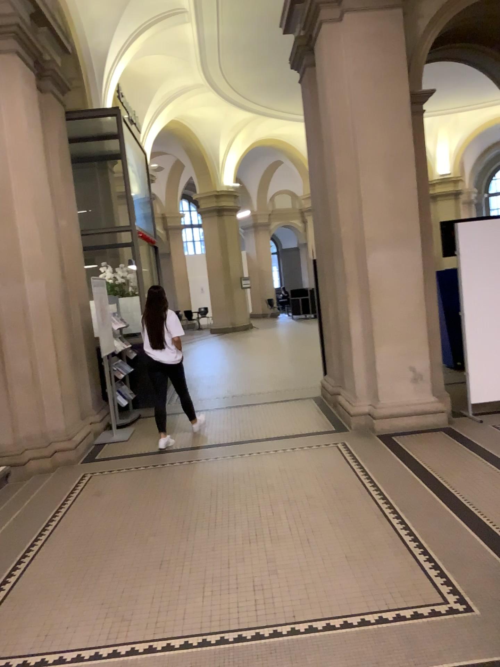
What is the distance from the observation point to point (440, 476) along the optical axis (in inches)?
159

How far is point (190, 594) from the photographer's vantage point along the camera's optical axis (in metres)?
2.87

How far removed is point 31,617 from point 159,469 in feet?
6.93

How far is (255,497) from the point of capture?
4.03 meters

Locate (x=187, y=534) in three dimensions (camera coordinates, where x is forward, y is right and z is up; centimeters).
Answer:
(356, -41, -129)

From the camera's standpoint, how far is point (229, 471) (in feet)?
15.2

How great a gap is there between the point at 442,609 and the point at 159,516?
80.5 inches

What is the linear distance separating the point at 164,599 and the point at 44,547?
1164 millimetres

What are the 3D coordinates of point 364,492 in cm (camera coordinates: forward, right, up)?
(393, 80, -113)

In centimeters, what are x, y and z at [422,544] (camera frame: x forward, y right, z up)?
(311, 95, -119)

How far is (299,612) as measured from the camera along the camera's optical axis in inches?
103

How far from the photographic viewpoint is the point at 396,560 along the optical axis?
2.98 metres

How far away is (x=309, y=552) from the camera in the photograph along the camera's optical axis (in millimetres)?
3162

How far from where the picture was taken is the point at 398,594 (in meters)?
2.68

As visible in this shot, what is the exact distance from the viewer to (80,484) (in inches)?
185
